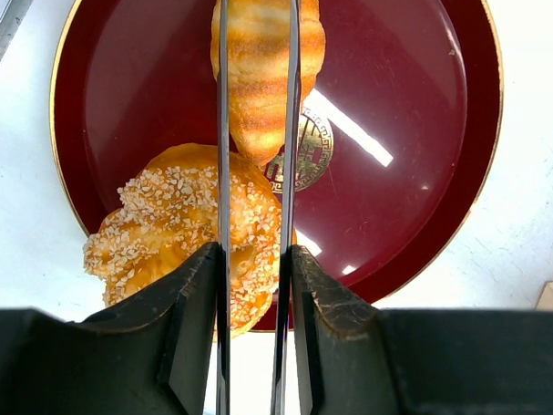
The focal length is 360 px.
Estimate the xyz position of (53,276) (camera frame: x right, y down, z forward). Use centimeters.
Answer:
(-17.7, 5.5, 27.6)

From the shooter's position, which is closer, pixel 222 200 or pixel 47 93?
pixel 222 200

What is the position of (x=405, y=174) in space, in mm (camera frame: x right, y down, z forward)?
(101, -26, 282)

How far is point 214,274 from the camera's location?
136 mm

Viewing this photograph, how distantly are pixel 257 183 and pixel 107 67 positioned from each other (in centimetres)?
12.3

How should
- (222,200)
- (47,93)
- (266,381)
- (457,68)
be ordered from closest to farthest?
(222,200), (47,93), (457,68), (266,381)

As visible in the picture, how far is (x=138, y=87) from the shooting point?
22.9cm

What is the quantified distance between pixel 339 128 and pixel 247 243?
0.12 m

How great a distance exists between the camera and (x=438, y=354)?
0.03 metres

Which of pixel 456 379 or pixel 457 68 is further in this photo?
pixel 457 68

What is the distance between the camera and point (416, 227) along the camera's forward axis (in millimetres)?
302

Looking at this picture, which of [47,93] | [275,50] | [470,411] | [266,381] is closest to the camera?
[470,411]

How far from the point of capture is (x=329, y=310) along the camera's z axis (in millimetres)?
79

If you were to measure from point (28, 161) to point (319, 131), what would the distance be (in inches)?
7.97

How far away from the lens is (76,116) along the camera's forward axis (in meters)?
0.22

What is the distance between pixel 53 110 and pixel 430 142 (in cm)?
25.7

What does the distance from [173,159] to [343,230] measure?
155 millimetres

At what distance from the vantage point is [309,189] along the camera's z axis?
27.6cm

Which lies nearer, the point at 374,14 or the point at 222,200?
the point at 222,200

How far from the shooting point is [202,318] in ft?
0.37

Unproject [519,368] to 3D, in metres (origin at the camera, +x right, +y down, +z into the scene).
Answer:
(0.021, 0.014, 0.031)

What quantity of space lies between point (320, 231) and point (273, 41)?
15.7cm

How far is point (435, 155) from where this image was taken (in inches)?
10.98
